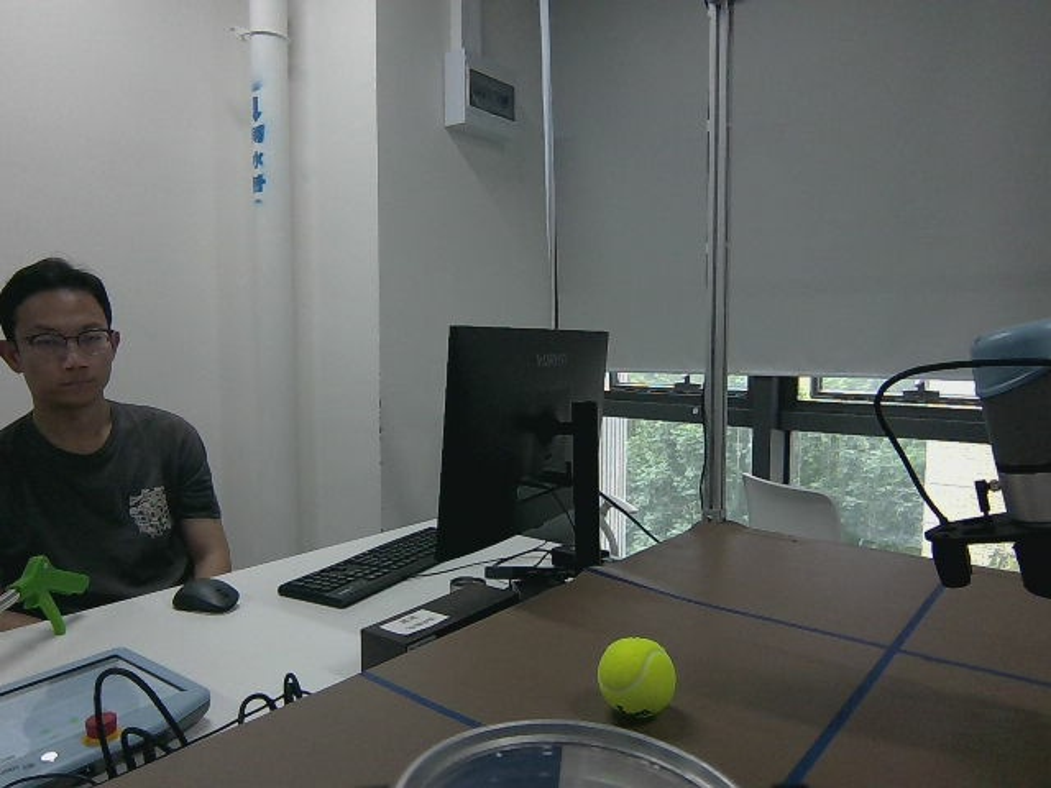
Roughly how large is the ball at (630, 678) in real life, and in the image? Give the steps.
Actual size: about 6.7 cm
Edges: (598, 678), (675, 678)
Apparent size = 675 - 598 = 77 px
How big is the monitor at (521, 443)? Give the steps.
Actual size: about 31.9 cm
Edges: (518, 533), (527, 329)
Apparent size = sqrt((527 - 518)^2 + (533 - 329)^2) = 204 px
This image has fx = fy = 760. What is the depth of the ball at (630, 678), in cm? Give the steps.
Depth = focal length * actual size / apparent size = 760 * 6.7 / 77 = 66.1 cm
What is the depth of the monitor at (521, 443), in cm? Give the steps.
Depth = focal length * actual size / apparent size = 760 * 31.9 / 204 = 118.8 cm
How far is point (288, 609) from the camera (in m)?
1.207
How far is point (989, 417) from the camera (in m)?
0.600
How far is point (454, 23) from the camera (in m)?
2.558
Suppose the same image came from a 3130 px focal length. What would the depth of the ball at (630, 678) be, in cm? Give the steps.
Depth = focal length * actual size / apparent size = 3130 * 6.7 / 77 = 272.4 cm
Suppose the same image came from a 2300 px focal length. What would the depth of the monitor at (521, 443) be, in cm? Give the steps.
Depth = focal length * actual size / apparent size = 2300 * 31.9 / 204 = 359.7 cm
